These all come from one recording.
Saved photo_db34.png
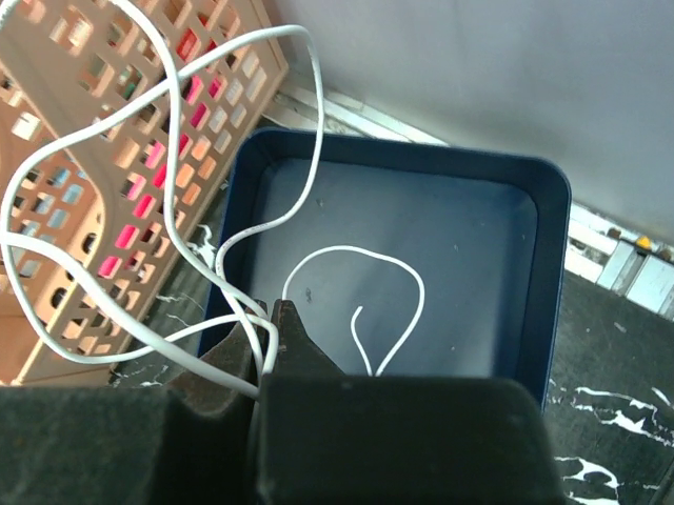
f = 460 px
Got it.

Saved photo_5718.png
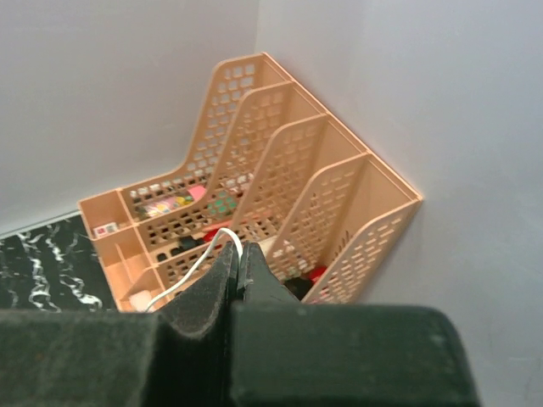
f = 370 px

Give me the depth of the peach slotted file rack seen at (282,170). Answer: 51.1 cm
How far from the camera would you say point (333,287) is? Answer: 46.4 cm
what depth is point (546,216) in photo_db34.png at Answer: 27.8 cm
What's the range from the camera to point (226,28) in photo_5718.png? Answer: 59.3 cm
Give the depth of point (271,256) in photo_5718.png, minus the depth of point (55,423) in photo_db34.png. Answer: 46.2 cm
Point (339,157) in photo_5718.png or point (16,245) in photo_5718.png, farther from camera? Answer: Point (16,245) in photo_5718.png
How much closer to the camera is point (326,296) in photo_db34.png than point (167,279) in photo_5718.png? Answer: 24.4 cm
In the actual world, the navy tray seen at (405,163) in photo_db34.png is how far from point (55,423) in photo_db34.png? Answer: 27.4 cm
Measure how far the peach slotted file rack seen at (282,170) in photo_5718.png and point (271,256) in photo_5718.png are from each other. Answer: 12.0 cm
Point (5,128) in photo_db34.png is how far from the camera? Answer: 23.4 cm
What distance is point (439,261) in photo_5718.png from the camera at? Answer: 40.7 cm
